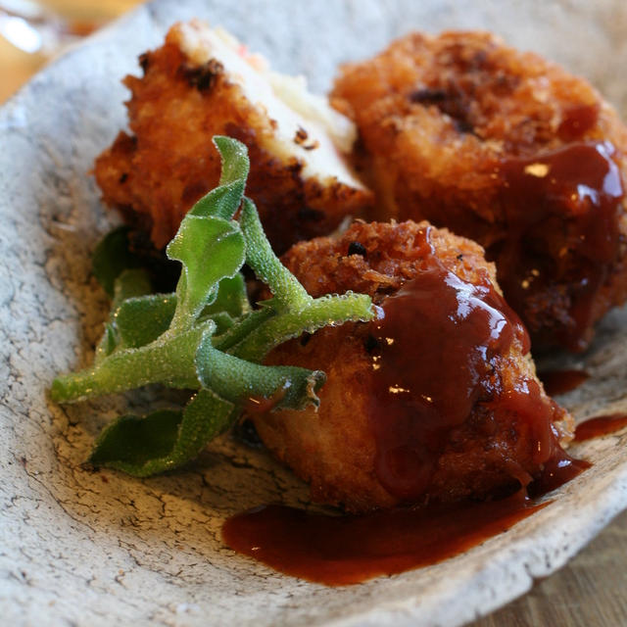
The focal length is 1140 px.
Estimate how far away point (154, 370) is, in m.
0.175
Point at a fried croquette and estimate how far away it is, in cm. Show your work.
Location: (414, 377)
Endpoints: (353, 224), (461, 498)
Span in pixels = √((461 − 353)² + (498 − 224)²) = 295 px
True span ≈ 4.6 cm
Distance from the camera = focal length × true span ÷ span in pixels = 1140 × 4.6 ÷ 295 = 17.8 cm
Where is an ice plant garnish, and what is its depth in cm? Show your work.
Location: (201, 330)
Endpoints: (113, 465), (248, 160)
Span in pixels = √((248 − 113)² + (465 − 160)²) = 334 px
True span ≈ 5.2 cm
Distance from the camera = focal length × true span ÷ span in pixels = 1140 × 5.2 ÷ 334 = 17.7 cm
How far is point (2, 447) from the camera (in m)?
0.177
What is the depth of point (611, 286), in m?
0.230
